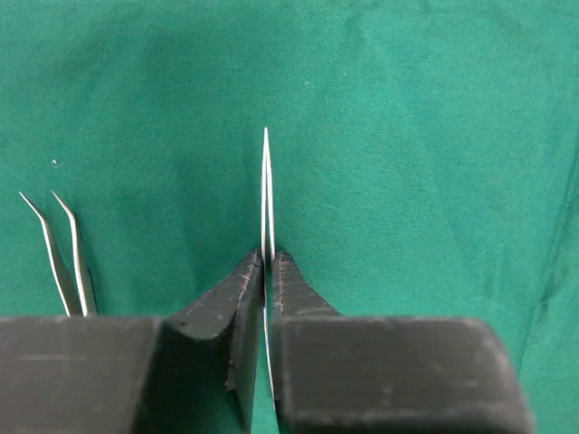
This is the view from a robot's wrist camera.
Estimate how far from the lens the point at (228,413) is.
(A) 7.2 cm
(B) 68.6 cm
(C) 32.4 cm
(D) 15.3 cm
A
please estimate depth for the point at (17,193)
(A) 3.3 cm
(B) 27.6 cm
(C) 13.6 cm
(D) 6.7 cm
C
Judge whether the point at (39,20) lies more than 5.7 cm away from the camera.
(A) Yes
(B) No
A
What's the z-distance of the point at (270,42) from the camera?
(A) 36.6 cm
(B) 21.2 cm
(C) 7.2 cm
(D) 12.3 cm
D
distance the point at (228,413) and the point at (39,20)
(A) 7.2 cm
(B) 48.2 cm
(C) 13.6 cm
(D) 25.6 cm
C
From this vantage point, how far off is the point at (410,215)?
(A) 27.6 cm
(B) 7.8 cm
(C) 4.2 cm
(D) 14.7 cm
D
